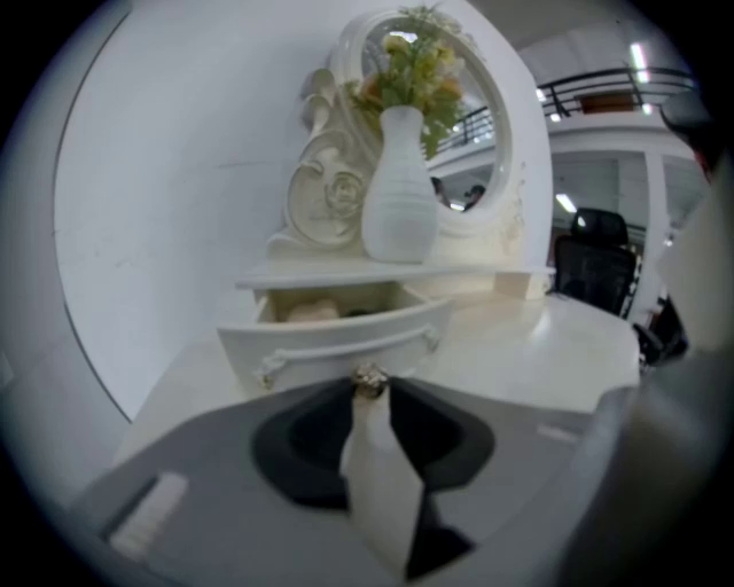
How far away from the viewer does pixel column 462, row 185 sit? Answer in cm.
36.3 cm
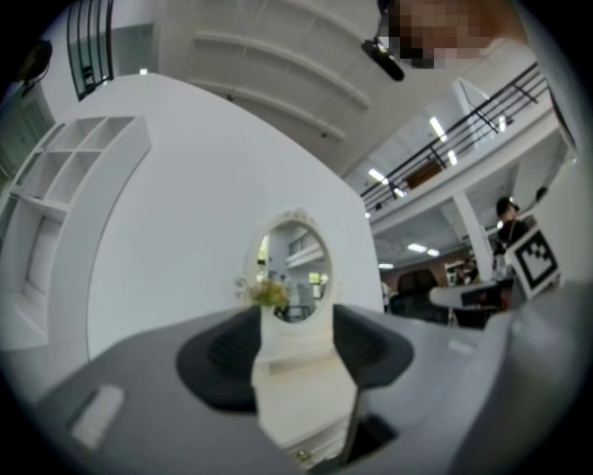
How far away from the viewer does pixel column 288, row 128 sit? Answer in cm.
404.6 cm
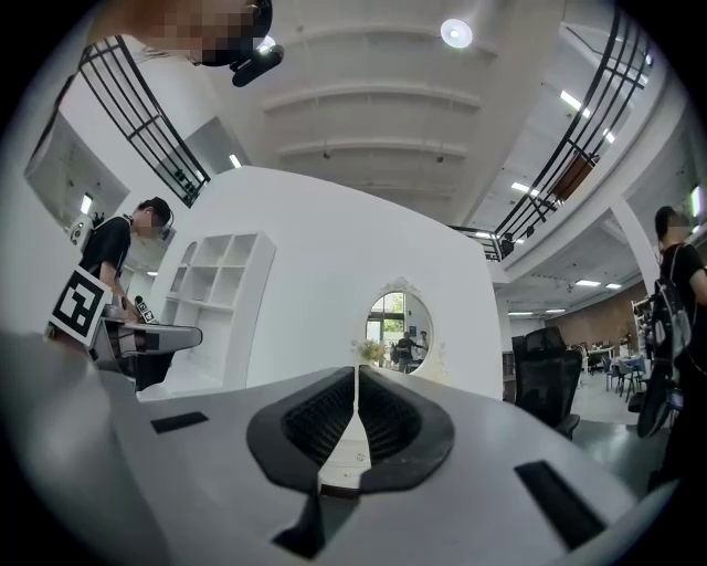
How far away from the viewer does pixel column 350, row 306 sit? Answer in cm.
116.1 cm
